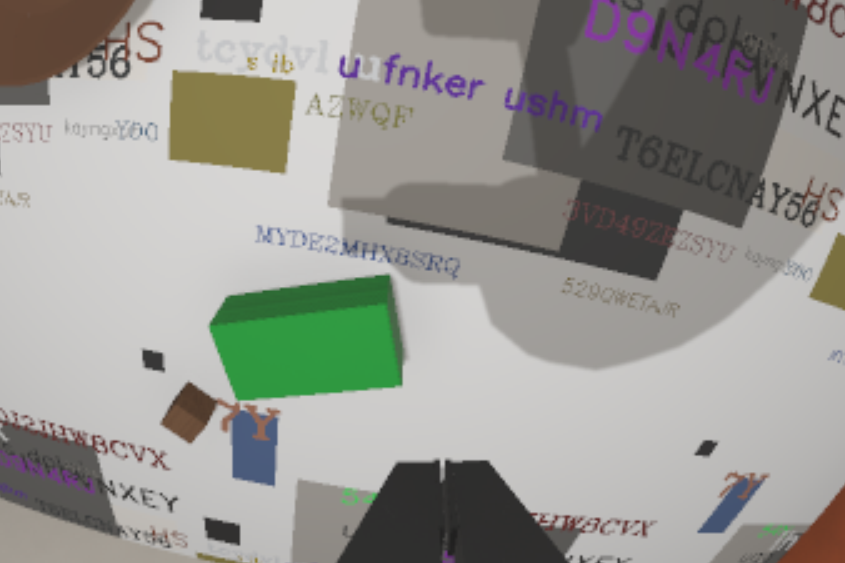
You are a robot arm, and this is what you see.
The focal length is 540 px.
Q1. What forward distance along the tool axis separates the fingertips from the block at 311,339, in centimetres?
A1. 15.9cm.

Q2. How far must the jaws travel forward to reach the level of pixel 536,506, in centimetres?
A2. 18.6cm.

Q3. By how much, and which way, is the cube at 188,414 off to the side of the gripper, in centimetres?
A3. Left 13.6cm.

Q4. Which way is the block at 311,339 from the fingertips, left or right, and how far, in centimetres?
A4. Left 5.0cm.

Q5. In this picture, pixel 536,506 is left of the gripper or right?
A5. Right.

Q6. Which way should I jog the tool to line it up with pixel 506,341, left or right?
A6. Right.

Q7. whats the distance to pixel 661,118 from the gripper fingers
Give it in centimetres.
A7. 23.1cm.

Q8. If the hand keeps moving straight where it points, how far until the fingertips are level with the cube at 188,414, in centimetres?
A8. 17.3cm.

